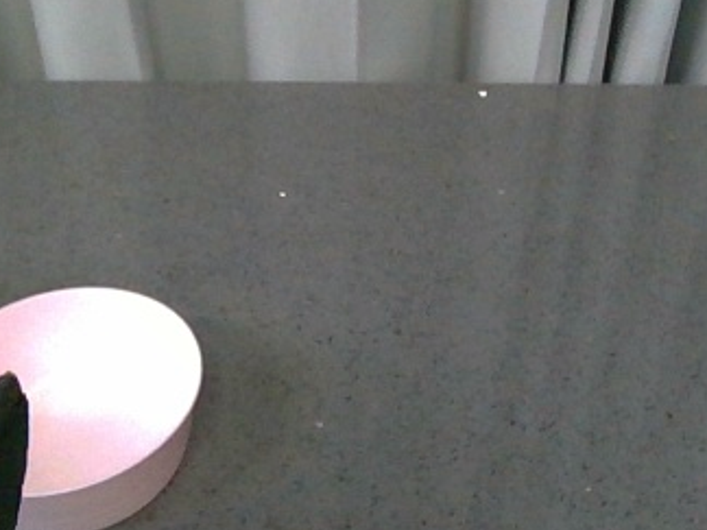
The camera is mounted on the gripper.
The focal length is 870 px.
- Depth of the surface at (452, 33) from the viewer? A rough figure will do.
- Roughly 706 mm.
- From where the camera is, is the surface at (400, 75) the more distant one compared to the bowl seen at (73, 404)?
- yes
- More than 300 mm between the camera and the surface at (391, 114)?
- yes
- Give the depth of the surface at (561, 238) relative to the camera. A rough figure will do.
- Depth: 540 mm.
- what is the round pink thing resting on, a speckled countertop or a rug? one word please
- countertop
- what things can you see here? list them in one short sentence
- there's a pink bowl, a speckled grey surface, a pale grey curtain and a bit of something black at the left edge.
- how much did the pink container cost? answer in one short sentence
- i can't tell its price from a photo.
